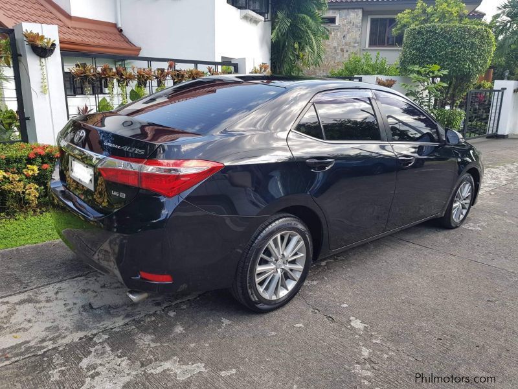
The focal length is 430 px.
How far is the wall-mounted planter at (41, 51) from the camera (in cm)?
543.8
